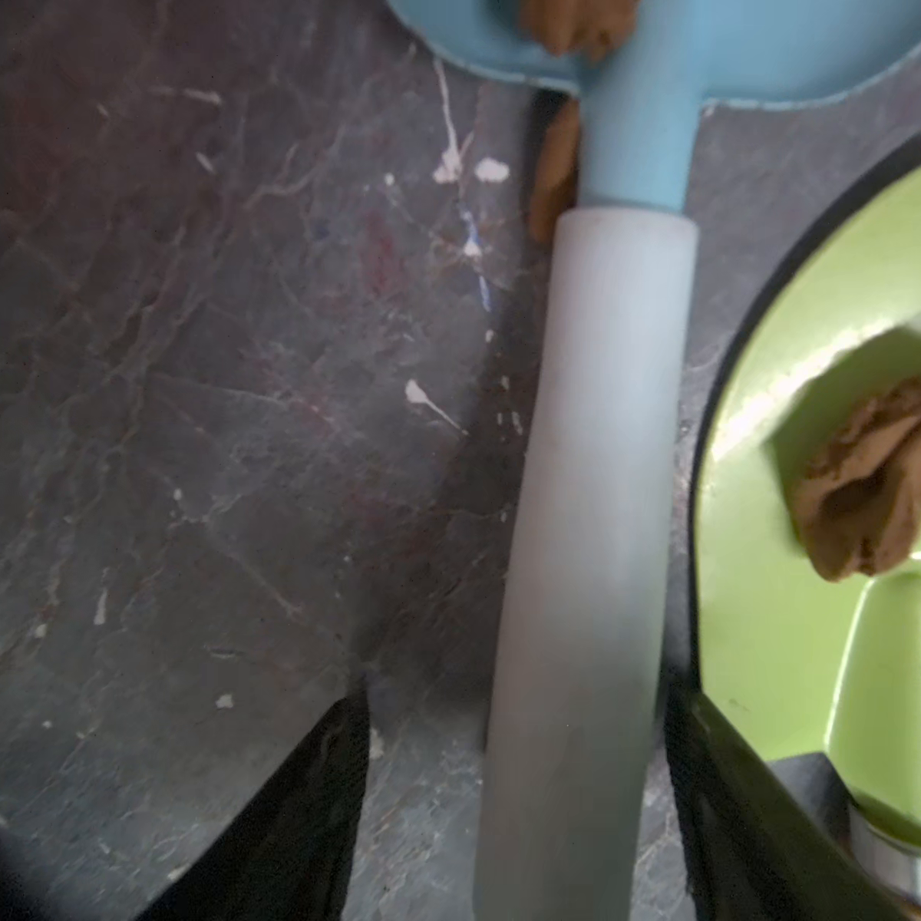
Check whether the light blue hand trowel at (737, 52) sits less than 4.5cm away from the jaw tips. Write 1 for yes and 0 for no. -> 0
